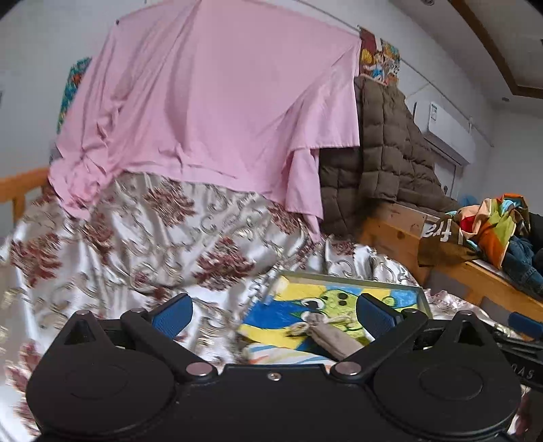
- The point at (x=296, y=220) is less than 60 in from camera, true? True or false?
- True.
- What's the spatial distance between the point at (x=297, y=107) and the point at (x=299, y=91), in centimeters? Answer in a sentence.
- The Euclidean distance from the point at (x=297, y=107) to the point at (x=299, y=91) measures 12.2 cm.
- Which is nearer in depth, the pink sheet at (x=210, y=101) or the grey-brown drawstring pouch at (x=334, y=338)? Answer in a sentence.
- The nearer to the camera, of the pink sheet at (x=210, y=101) and the grey-brown drawstring pouch at (x=334, y=338), is the grey-brown drawstring pouch.
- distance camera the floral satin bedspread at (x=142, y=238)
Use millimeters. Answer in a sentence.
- Measured from the camera, the floral satin bedspread at (x=142, y=238) is 564 mm away.
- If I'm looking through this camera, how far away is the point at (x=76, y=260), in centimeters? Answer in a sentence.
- The camera sees the point at (x=76, y=260) at a depth of 38.8 cm.
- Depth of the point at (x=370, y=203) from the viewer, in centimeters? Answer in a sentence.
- From the viewpoint of this photo, the point at (x=370, y=203) is 88.2 cm away.
